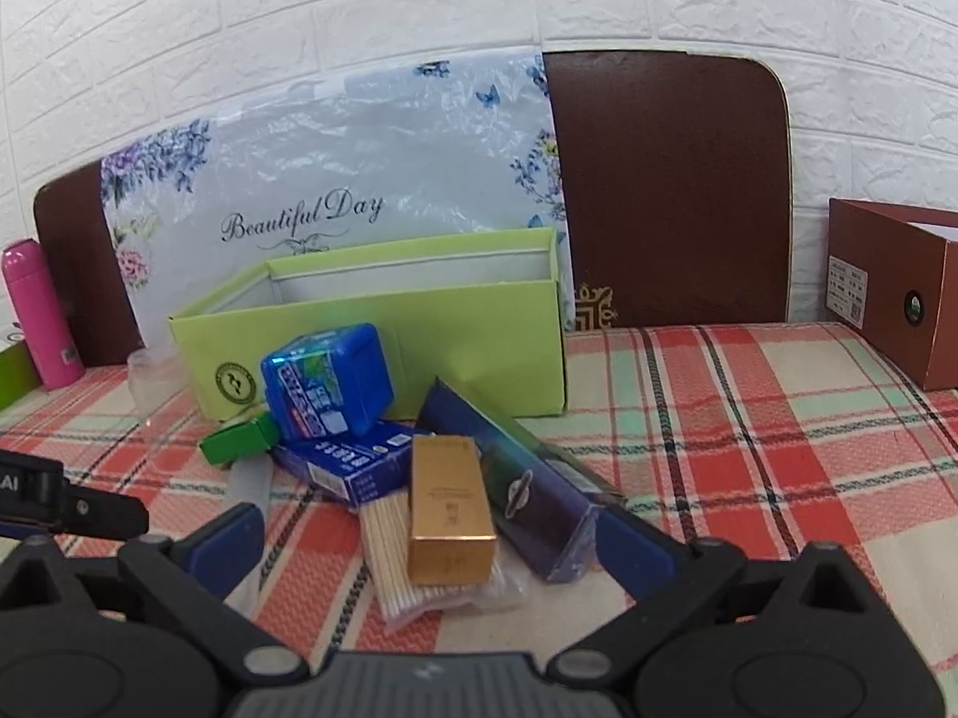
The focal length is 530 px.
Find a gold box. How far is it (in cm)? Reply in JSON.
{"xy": [451, 524], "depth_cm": 19.2}
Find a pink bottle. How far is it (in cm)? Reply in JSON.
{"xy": [51, 344], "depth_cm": 54.6}
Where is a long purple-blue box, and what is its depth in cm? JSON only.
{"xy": [562, 517], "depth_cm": 20.8}
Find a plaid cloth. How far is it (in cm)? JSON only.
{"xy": [768, 440], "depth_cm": 26.4}
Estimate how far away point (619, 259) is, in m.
0.425
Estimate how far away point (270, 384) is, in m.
0.293
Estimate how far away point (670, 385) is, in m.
0.336
